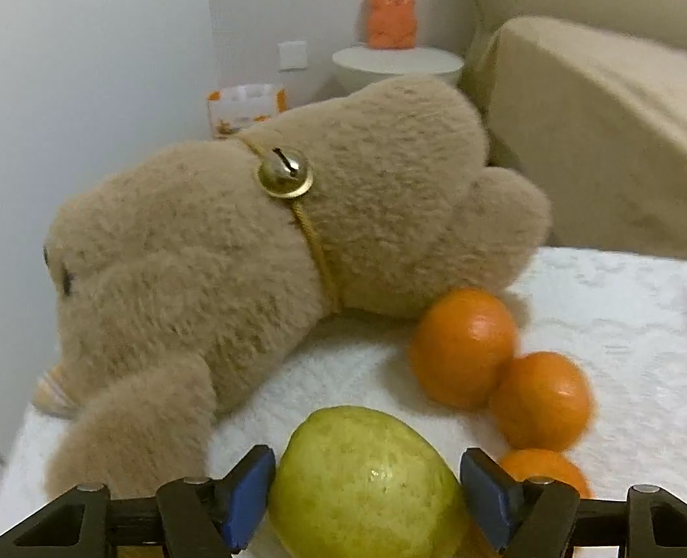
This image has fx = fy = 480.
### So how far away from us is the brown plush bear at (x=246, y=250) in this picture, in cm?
roughly 16.1 centimetres

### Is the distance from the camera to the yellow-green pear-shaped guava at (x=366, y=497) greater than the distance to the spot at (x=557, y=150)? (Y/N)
N

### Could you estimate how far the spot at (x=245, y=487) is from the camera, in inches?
roughly 4.2 inches

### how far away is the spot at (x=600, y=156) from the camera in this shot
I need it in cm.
roughly 73.8 centimetres

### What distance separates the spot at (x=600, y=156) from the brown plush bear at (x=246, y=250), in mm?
roughly 775 millimetres

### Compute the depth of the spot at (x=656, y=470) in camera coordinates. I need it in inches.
roughly 7.0 inches

